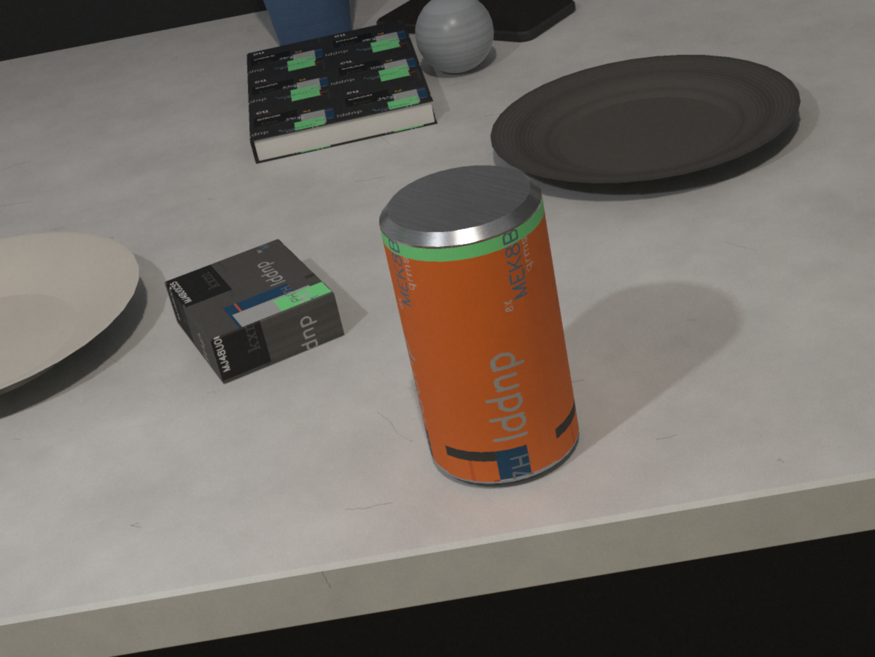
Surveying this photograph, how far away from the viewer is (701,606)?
161.8 cm

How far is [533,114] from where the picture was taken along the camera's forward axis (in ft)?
2.96

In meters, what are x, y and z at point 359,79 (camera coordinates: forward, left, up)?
(0.999, 0.055, 0.177)

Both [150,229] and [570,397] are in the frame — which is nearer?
[570,397]

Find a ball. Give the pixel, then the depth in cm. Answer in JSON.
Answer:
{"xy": [454, 34], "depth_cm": 98.7}

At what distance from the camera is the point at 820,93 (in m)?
0.88

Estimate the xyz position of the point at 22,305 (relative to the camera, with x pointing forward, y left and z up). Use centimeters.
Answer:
(81.7, 24.2, 1.3)

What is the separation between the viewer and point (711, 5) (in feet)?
3.44

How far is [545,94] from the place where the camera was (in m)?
0.92

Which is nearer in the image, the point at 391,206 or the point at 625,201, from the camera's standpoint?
the point at 391,206

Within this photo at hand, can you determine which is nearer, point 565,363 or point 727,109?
point 565,363

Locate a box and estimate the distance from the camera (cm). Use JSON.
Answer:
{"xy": [254, 309], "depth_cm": 71.3}

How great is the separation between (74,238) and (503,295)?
0.38m

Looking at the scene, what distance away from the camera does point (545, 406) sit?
57.9 centimetres

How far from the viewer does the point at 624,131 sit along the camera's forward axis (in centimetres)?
87.4

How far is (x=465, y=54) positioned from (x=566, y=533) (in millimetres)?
511

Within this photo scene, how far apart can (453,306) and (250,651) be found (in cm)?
116.4

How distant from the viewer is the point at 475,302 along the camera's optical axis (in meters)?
0.55

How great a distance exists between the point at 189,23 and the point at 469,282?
78.6cm
